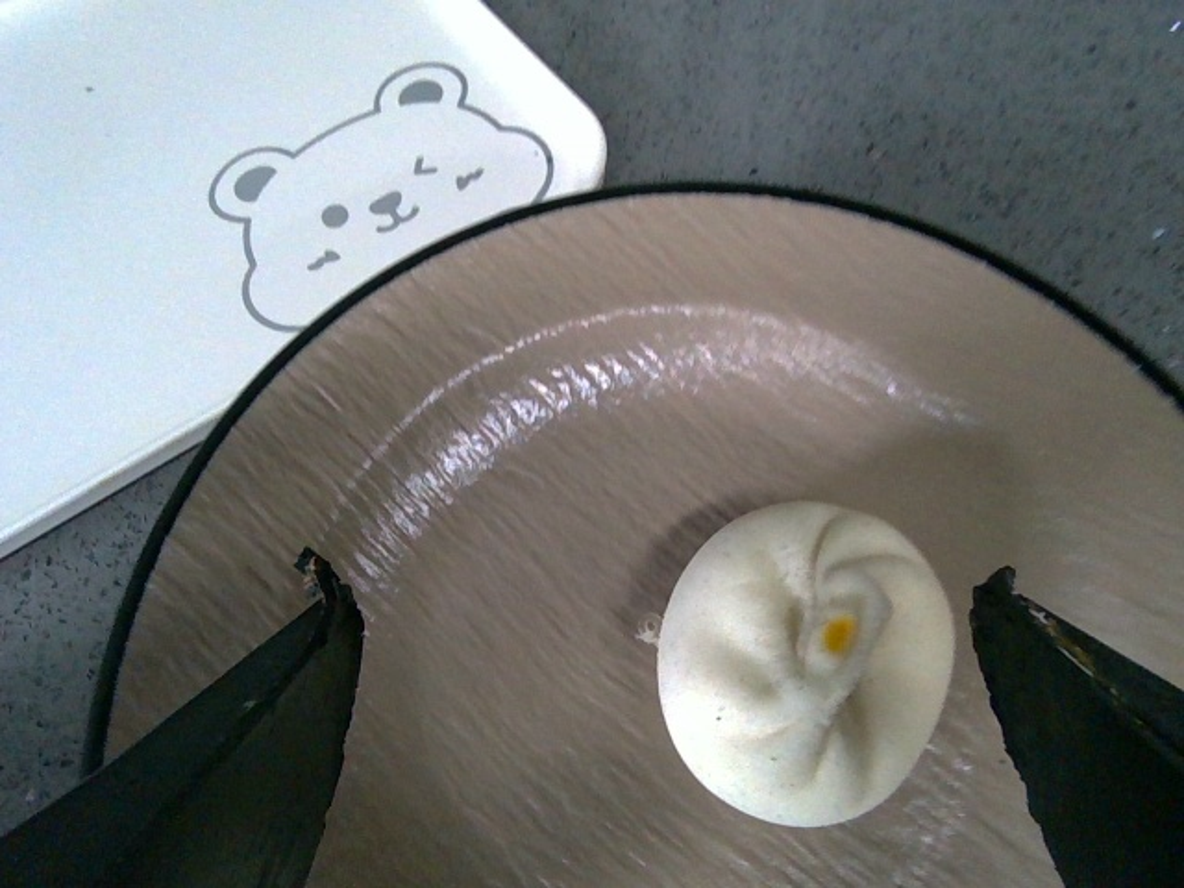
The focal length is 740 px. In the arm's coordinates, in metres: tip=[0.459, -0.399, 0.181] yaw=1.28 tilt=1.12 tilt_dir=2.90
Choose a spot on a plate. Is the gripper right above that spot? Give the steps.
Plate: at (511, 435)
Spot straight below the gripper: (658, 683)
Offset right in the image ≈ -0.033 m
Offset up in the image ≈ 0.063 m
Image right, in the arm's axes = (cos(yaw), sin(yaw)) = (cos(1.28), sin(1.28)) = (0.287, 0.958)
Image up, in the arm's axes = (-sin(yaw), cos(yaw)) = (-0.958, 0.287)
Move = offset right × image right + offset up × image up = -0.033 × (0.287, 0.958) + 0.063 × (-0.958, 0.287) = (-0.070, -0.014) m
Goal = tip + move = (0.459, -0.399) + (-0.070, -0.014) = (0.389, -0.413) m
Distance to move = √((-0.070)² + (-0.014)²) = 0.071 m
Lined up (within 0.02 m)? 0.071 ≥ 0.02, so no
